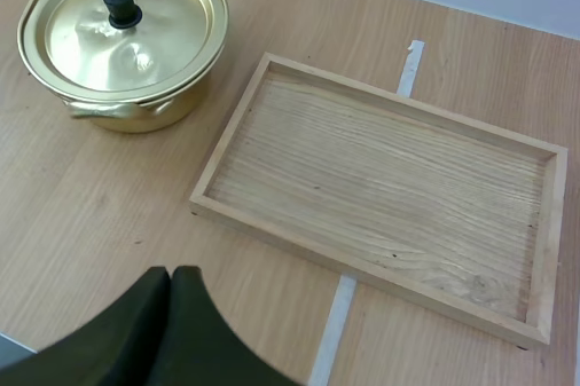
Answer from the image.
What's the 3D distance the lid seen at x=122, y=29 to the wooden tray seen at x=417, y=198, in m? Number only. 0.271
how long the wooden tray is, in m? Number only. 0.262
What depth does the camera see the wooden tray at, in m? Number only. 0.353
